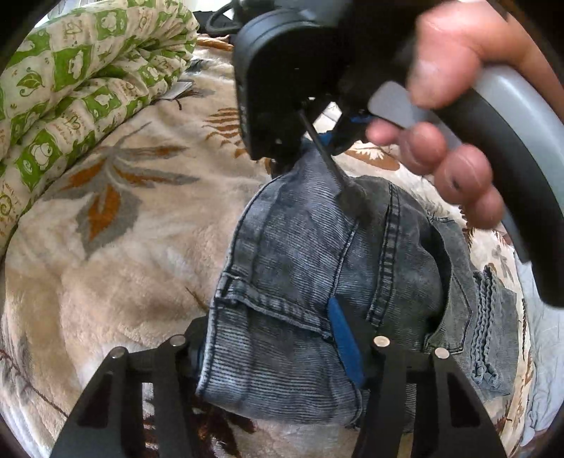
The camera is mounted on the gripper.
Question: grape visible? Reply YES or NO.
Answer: NO

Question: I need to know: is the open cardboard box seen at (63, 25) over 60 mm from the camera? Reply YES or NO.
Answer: no open cardboard box visible

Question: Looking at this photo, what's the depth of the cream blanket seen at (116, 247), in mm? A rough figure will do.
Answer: 109 mm

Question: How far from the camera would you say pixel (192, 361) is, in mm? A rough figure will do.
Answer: 69 mm

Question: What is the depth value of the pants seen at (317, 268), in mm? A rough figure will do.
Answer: 112 mm

